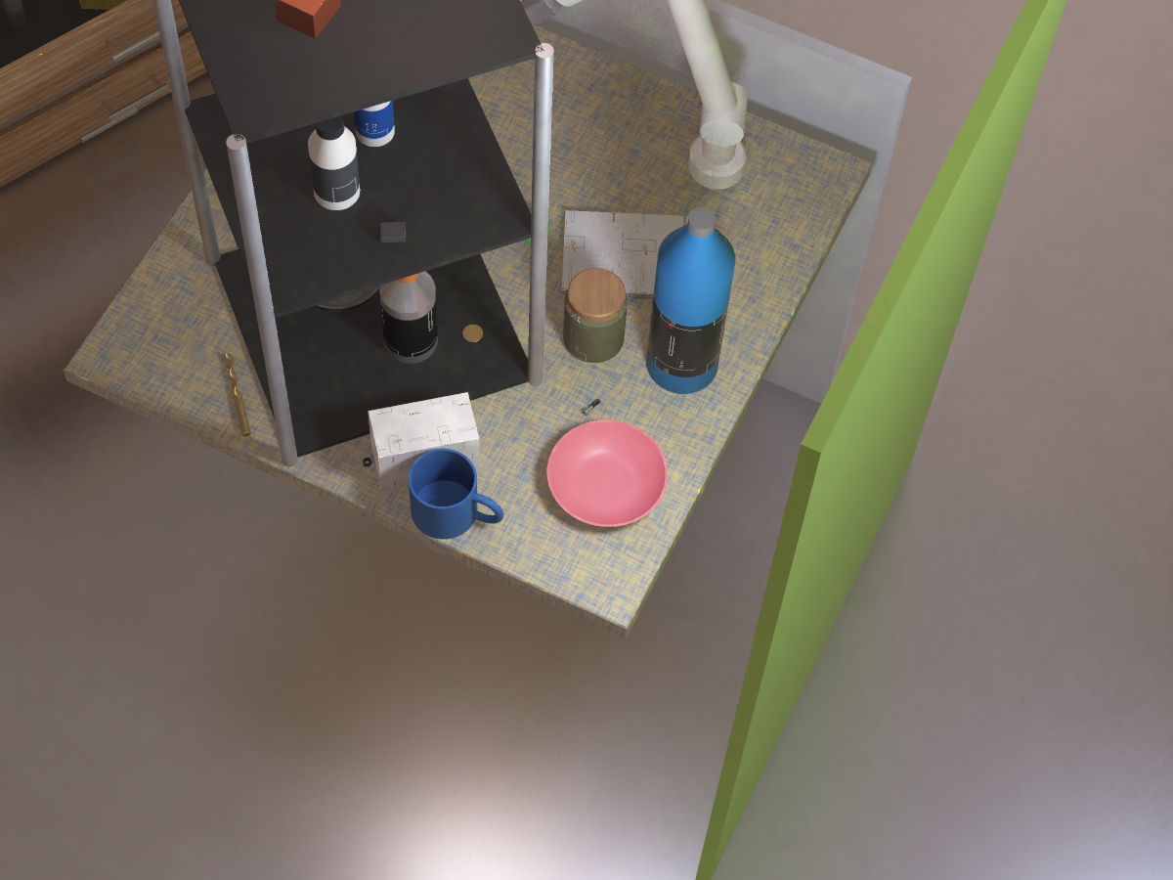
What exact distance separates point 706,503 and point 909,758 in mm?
496

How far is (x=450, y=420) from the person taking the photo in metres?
2.63

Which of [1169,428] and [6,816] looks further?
[1169,428]

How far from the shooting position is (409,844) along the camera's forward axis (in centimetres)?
318.0

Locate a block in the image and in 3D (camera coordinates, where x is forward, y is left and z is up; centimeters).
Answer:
(393, 232), at (245.3, 20.8, 22.4)

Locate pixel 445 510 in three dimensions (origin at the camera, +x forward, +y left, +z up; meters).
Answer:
(2.582, 0.161, -0.081)

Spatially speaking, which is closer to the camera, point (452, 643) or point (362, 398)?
point (362, 398)

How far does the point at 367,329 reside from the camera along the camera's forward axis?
277.0cm

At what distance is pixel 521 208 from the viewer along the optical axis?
2487 mm

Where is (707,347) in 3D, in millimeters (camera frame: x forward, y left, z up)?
(2666, -142, 108)

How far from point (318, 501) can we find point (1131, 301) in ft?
4.39

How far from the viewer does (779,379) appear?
354.5cm

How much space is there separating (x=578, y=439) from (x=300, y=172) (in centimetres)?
46.4

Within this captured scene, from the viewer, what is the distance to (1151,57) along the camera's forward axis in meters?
3.90

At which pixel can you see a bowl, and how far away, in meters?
[607,473], 2.689 meters

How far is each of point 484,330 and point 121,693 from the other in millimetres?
892

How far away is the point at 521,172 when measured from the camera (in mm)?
2899

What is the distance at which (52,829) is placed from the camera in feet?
10.41
